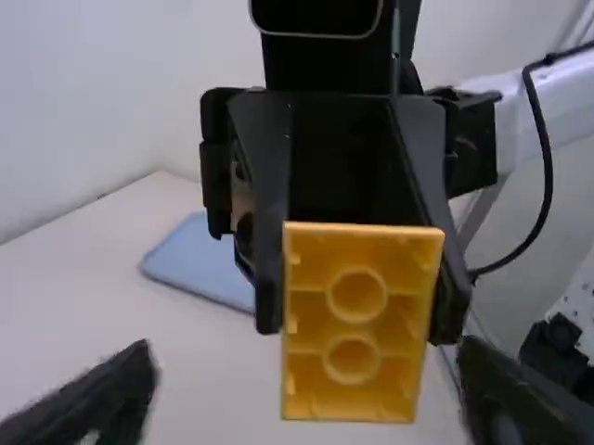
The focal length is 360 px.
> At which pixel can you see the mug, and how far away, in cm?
I'd need a view that shows the mug, and this one doesn't.
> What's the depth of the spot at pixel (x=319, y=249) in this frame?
6.4 cm
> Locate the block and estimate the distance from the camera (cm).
(x=357, y=324), 6.9 cm
